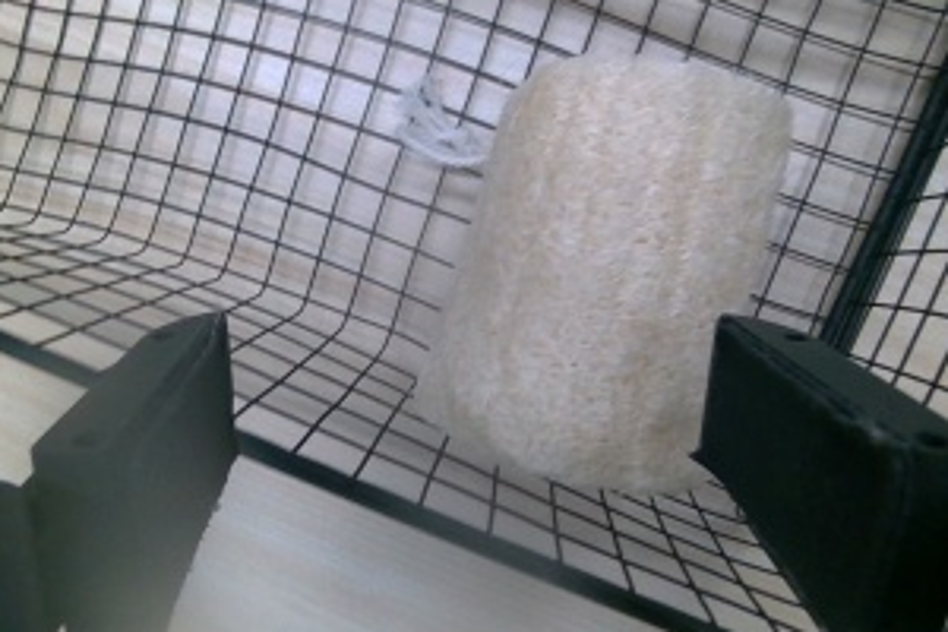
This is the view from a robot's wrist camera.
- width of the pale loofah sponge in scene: 0.052 metres
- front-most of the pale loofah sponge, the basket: the pale loofah sponge
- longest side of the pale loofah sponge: 0.077 metres
